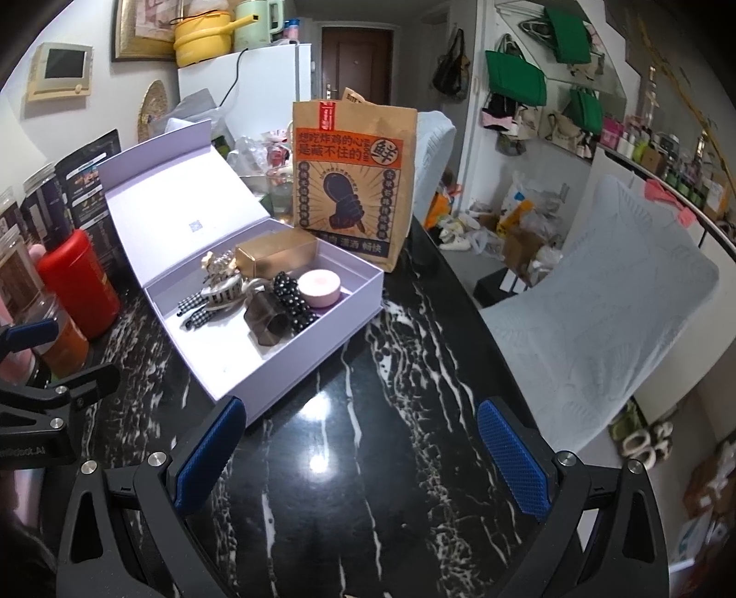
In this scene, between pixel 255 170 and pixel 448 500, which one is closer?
pixel 448 500

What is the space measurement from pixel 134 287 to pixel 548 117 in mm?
2556

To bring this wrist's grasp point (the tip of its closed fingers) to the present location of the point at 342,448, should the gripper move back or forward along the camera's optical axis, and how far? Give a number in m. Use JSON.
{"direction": "forward", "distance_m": 0.101}

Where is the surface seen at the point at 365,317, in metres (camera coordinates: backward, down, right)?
(-0.328, 0.003, 0.003)

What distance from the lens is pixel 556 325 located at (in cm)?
63.0

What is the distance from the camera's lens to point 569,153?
1398mm

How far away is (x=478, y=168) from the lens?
1745 millimetres

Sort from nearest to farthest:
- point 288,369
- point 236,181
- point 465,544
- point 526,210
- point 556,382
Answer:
1. point 465,544
2. point 288,369
3. point 236,181
4. point 556,382
5. point 526,210

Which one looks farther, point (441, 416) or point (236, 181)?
point (236, 181)

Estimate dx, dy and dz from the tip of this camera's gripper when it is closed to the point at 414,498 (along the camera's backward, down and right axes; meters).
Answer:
(-0.069, 0.117, 0.042)

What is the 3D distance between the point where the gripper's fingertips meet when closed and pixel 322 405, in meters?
0.146

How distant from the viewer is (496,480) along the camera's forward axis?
0.670 feet

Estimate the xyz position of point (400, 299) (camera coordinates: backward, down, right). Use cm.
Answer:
(-37.0, -2.0, 5.0)

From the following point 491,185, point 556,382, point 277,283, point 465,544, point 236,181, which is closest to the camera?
point 465,544

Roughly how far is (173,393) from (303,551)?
0.213m

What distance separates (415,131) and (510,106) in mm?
1788

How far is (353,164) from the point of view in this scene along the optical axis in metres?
0.315

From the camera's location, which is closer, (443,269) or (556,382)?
(443,269)

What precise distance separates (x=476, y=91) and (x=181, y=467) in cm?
209.7

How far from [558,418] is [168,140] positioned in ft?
3.179

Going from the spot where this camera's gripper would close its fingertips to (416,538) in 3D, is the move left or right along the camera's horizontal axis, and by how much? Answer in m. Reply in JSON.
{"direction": "right", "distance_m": 0.043}

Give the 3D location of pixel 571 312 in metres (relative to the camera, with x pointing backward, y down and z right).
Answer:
(-0.599, -0.004, 0.548)

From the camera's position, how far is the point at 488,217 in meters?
1.952

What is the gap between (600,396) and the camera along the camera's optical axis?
0.485 metres

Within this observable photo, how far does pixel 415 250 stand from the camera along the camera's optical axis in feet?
1.499

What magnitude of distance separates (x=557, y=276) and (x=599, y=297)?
0.474 ft

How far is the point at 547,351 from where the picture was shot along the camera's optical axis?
2.047 ft
